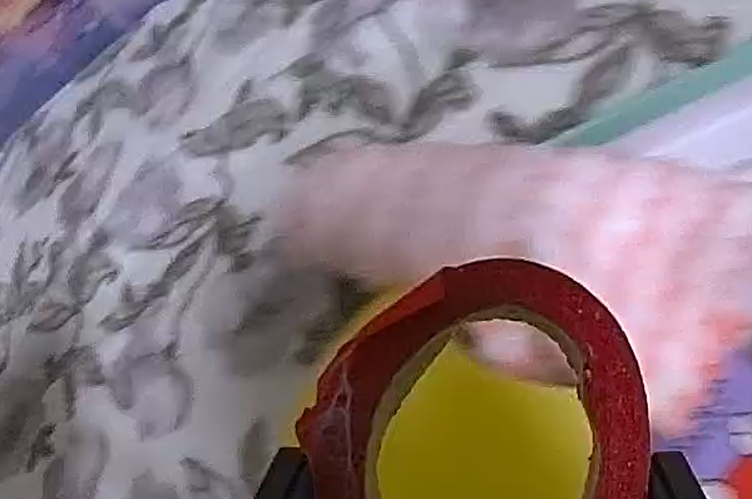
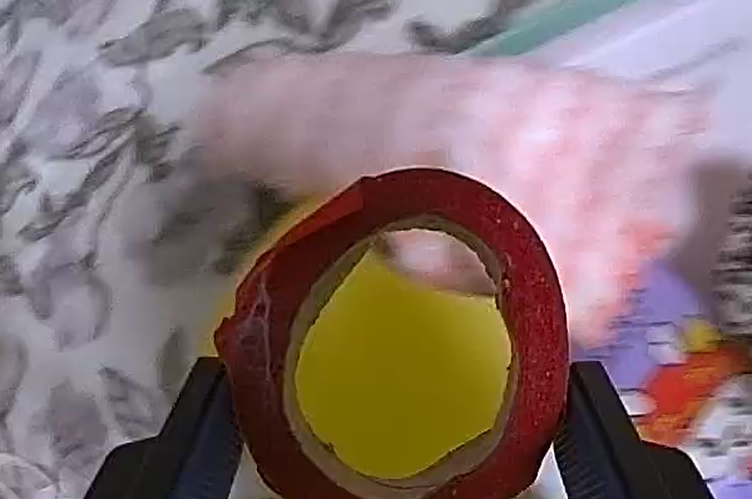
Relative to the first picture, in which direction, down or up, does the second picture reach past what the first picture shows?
down

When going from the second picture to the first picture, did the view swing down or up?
up

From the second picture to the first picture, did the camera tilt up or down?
up

